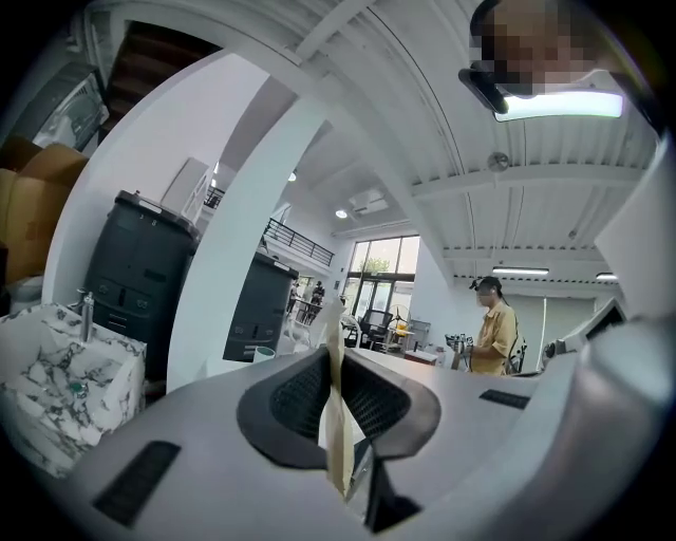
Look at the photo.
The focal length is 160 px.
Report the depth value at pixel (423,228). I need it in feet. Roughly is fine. 7 feet.
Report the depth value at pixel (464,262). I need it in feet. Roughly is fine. 11 feet.
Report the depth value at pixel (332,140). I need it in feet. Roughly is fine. 12 feet.
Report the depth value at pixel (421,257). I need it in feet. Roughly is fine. 16 feet.
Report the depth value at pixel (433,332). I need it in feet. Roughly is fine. 13 feet.
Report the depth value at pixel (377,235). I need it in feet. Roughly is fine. 21 feet.
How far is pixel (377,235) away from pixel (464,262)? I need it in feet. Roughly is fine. 12 feet.
